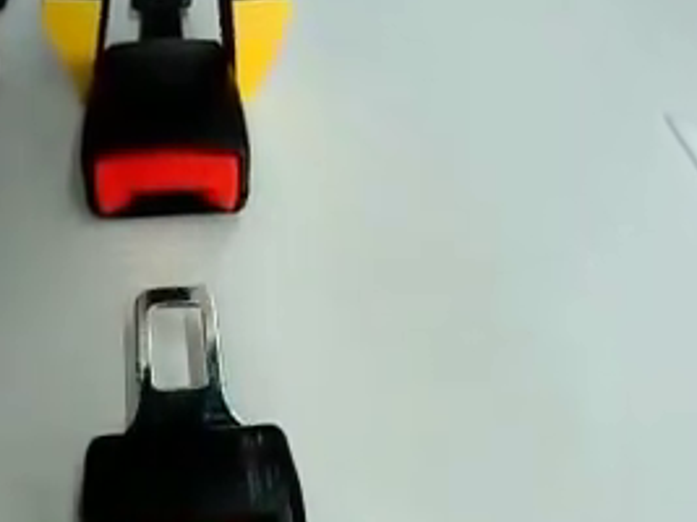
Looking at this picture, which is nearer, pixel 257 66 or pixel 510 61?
pixel 257 66

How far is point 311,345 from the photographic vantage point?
162mm

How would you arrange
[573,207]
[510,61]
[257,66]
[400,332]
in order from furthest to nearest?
[510,61] > [573,207] > [257,66] > [400,332]

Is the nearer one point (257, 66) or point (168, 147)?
point (168, 147)

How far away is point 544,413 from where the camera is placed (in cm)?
17.4

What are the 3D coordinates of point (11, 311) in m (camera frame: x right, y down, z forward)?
(-0.097, 0.013, 0.139)

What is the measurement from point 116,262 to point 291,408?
0.069 meters

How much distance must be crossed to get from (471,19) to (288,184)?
8.20 inches

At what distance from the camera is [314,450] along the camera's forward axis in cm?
14.3

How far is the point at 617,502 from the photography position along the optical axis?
0.539 ft

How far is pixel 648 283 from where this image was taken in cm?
23.4

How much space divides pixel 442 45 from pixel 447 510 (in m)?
0.239

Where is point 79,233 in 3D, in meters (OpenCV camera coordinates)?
(-0.084, -0.010, 0.161)

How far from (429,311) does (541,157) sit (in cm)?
12.2

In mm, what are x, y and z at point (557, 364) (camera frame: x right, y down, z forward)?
(77, 33, 188)

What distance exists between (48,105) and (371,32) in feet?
0.550

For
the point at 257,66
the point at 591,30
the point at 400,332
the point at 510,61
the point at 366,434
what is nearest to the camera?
the point at 366,434

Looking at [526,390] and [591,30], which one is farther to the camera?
[591,30]

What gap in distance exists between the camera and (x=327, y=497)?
0.449ft

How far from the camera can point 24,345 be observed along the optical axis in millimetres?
134

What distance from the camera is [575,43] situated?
14.36 inches

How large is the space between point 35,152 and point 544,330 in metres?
0.195

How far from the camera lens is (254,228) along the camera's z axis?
0.181 m
